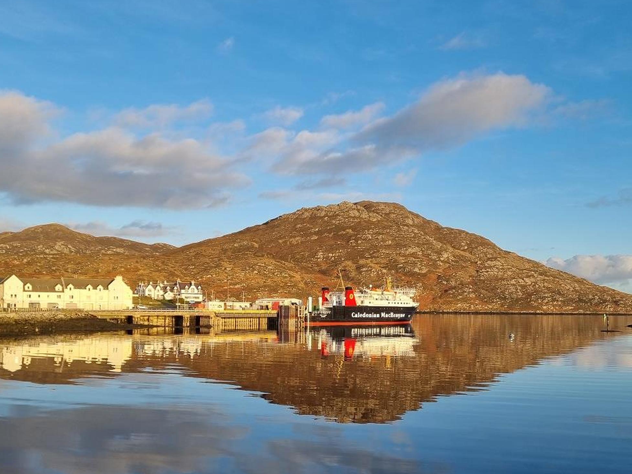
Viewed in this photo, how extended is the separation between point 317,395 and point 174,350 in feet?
111

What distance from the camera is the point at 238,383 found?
3887 centimetres

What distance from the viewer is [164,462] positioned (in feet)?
63.7

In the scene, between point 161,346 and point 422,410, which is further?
point 161,346

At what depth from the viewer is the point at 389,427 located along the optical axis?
2548 centimetres

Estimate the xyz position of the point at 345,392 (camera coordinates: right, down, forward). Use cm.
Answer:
(168, 902, 3536)

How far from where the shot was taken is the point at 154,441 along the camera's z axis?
72.7 ft

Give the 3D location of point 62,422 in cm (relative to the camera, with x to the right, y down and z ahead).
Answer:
(-1039, 762, 2504)

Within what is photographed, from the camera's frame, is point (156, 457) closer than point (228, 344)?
Yes

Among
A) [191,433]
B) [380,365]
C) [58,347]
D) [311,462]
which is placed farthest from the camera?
[58,347]

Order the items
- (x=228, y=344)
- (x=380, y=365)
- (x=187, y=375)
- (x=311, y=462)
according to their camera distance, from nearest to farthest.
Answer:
(x=311, y=462) → (x=187, y=375) → (x=380, y=365) → (x=228, y=344)

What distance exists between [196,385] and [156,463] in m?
18.3

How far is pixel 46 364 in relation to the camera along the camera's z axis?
46.8 metres

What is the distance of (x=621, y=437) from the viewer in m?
24.5

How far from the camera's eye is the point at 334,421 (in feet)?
87.1

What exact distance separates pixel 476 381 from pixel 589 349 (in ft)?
123

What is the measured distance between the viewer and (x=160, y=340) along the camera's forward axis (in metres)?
79.7

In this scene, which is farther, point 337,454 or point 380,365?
point 380,365

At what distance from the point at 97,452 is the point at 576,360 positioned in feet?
163

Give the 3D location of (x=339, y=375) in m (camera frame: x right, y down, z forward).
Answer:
(1.73, 10.04, 44.39)

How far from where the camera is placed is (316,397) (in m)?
33.2

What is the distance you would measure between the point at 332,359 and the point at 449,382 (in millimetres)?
18260

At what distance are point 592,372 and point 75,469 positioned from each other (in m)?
41.8
